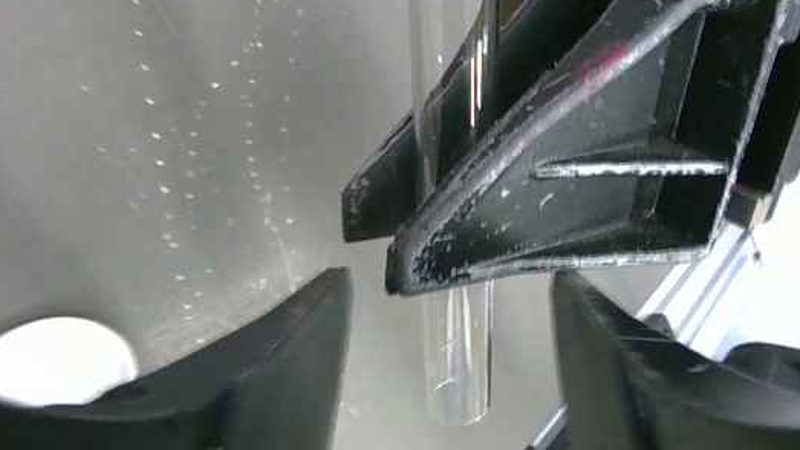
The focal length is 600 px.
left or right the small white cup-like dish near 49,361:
Left
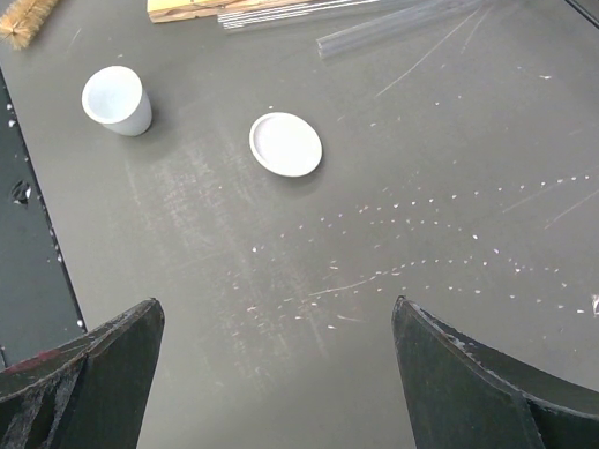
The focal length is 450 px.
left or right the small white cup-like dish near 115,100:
Left
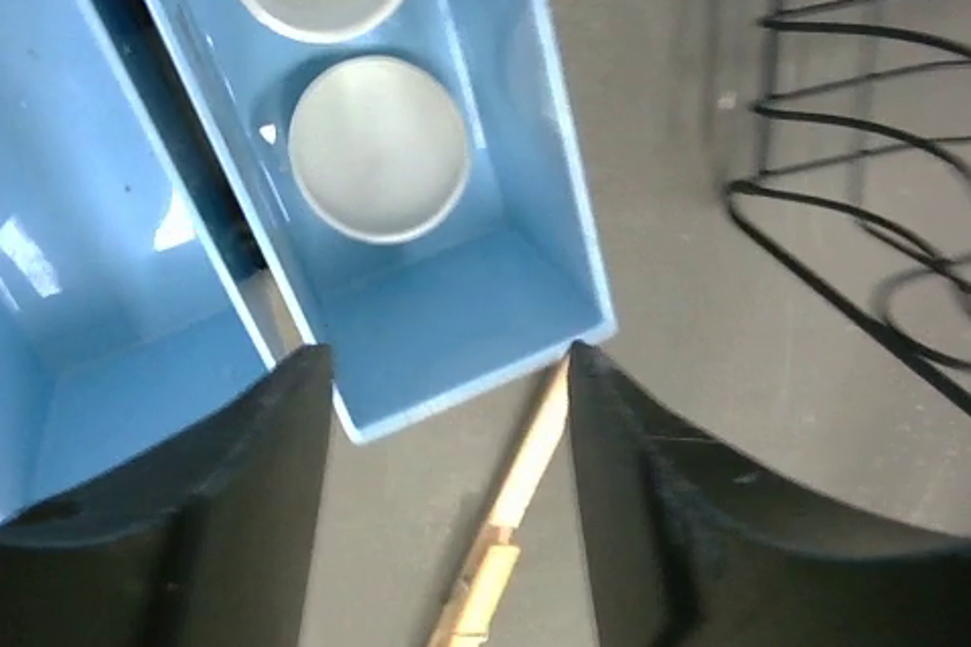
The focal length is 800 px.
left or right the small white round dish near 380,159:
Left
